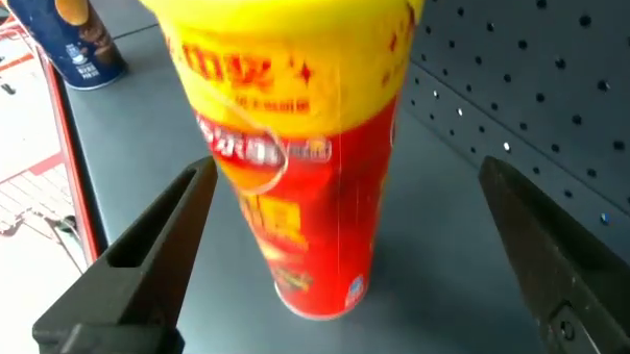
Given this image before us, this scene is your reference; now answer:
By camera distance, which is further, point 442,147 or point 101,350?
point 442,147

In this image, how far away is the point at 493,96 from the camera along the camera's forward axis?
0.25m

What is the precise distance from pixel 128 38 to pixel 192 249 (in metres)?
0.45

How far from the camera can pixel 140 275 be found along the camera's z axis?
0.247ft

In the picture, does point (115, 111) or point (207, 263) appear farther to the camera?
point (115, 111)

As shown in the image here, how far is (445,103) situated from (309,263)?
0.21 m

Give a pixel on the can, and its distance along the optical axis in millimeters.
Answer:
(311,201), 115 millimeters

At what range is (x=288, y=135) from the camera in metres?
0.09

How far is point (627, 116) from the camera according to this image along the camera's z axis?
187 millimetres

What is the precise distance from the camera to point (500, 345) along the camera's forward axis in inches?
8.31

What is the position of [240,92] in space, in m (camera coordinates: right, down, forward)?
(-0.017, -0.020, 0.080)

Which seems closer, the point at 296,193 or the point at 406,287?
the point at 296,193

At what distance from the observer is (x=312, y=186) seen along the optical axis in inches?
4.28

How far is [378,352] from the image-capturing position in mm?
210

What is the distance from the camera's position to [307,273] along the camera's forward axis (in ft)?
0.54

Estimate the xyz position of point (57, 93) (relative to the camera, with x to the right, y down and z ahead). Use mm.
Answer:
(-289, -94, 391)

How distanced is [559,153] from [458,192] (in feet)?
0.25

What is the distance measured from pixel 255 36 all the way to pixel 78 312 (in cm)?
6.4
